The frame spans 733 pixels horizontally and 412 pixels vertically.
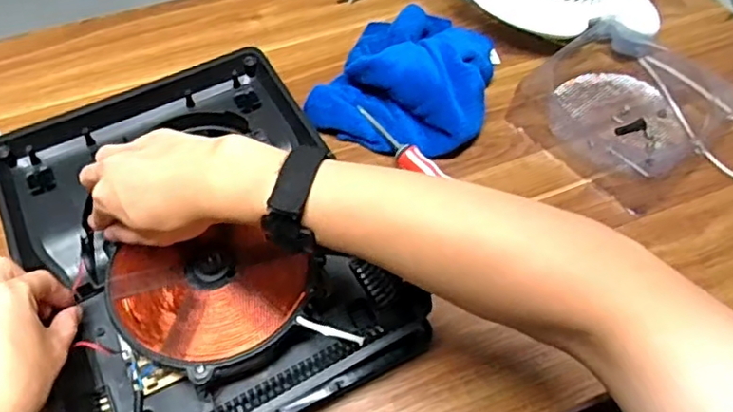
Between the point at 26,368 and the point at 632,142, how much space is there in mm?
569

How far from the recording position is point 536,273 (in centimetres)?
33.0

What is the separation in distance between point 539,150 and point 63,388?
47.6 centimetres

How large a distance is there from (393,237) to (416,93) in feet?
0.886

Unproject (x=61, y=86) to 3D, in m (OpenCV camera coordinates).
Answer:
(-0.341, -0.133, 0.679)

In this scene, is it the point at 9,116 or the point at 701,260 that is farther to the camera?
the point at 9,116

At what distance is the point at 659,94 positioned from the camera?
2.264ft

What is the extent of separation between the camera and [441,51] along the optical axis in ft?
2.031

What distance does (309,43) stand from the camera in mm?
729

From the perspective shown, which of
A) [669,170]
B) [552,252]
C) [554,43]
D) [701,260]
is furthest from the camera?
[554,43]

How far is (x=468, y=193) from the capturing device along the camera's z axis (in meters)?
0.359

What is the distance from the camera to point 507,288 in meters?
0.339

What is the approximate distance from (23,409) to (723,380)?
0.378 m

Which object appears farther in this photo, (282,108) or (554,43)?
(554,43)

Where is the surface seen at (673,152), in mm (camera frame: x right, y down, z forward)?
(307, -55, 634)

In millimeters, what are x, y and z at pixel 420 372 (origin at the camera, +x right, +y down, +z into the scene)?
(42, 130, 507)

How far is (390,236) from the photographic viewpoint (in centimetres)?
36.3

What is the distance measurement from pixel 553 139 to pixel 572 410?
0.277 metres

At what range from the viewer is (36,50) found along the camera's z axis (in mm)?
713

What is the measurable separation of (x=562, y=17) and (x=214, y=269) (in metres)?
0.473

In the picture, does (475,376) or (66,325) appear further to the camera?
(475,376)

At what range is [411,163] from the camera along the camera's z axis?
59.0cm

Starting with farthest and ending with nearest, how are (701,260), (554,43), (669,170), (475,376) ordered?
(554,43)
(669,170)
(701,260)
(475,376)
